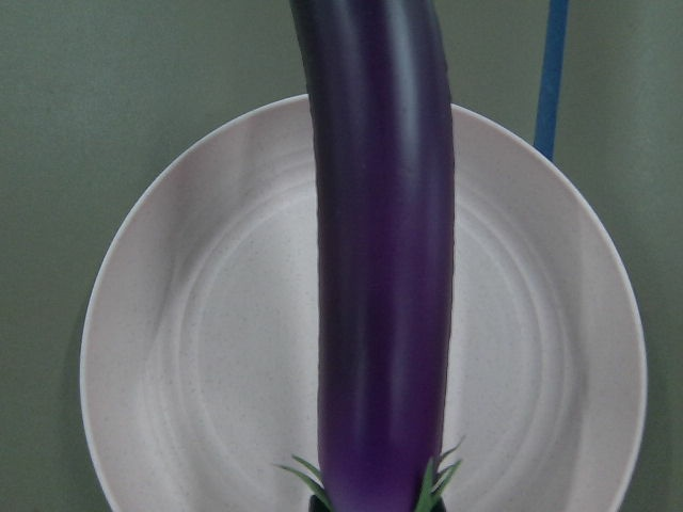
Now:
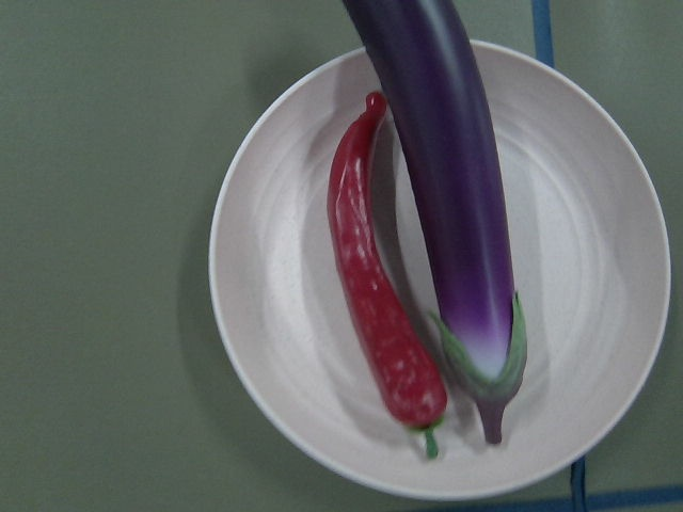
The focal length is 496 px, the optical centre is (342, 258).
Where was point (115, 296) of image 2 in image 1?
[38, 284]
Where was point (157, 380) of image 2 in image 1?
[45, 379]
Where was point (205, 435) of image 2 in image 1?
[71, 452]
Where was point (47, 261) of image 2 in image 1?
out of view
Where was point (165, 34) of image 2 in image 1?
[165, 58]
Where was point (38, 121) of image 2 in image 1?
[32, 113]
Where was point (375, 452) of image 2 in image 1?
out of view
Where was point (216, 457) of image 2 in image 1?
[74, 479]
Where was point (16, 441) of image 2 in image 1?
out of view
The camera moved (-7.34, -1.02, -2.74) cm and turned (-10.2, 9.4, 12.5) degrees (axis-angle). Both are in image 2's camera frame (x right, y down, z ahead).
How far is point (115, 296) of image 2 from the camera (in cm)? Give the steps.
In image 1: (38, 284)
Lens distortion: small
Corrected for the turn = (38, 284) rotated by (10.2, -9.4, -12.5) degrees = (-80, 277)
Disparity in x = -80 - 115 = -195 px
Pixels from centre = -80 - 342 = -422 px
Depth = (focal length * move right - pixels from centre * move ahead) / disparity = (496 * (-7.34) - (-422) * (-2.74)) / (-195) = (-3640.64 - 1156.28) / (-195) = -4796.92 / (-195) = 24.6 cm
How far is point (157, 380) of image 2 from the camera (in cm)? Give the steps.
In image 1: (45, 379)
Lens distortion: small
Corrected for the turn = (45, 379) rotated by (10.2, -9.4, -12.5) degrees = (-35, 372)
Disparity in x = -35 - 157 = -192 px
Pixels from centre = -35 - 342 = -377 px
Depth = (focal length * move right - pixels from centre * move ahead) / disparity = (496 * (-7.34) - (-377) * (-2.74)) / (-192) = (-3640.64 - 1032.98) / (-192) = -4673.62 / (-192) = 24.3 cm
